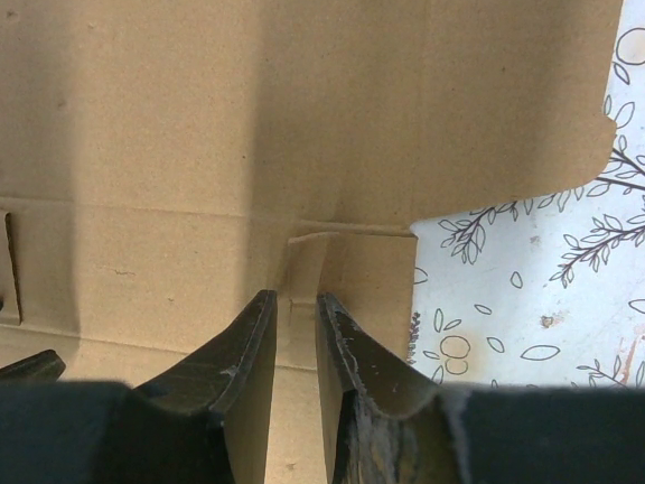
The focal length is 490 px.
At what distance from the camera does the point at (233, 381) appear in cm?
8.0 centimetres

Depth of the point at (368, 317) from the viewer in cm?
15.0 centimetres

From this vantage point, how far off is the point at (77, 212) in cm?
15.6 centimetres

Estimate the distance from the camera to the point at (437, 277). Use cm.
14.5 centimetres

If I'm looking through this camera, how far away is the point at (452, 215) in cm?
14.0 centimetres

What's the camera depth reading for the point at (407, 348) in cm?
15.2 centimetres

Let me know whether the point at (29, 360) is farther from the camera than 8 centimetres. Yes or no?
yes

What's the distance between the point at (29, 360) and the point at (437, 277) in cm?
13.3 centimetres

